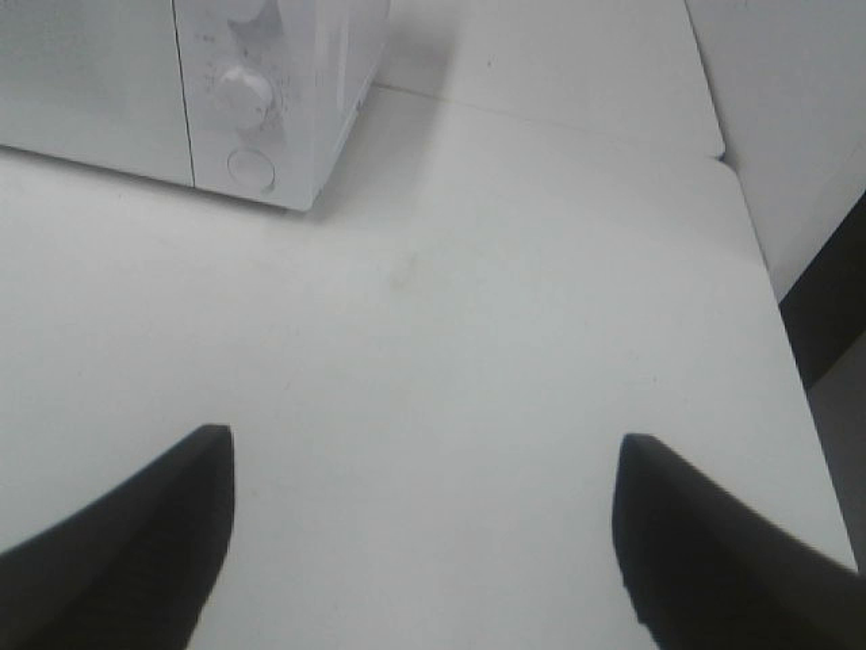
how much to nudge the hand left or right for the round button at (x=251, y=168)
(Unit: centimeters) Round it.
left by 13

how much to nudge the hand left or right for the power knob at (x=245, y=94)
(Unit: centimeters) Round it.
left by 12

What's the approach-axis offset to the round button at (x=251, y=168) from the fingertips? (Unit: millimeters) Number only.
410

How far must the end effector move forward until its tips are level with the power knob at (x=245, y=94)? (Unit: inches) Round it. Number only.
14

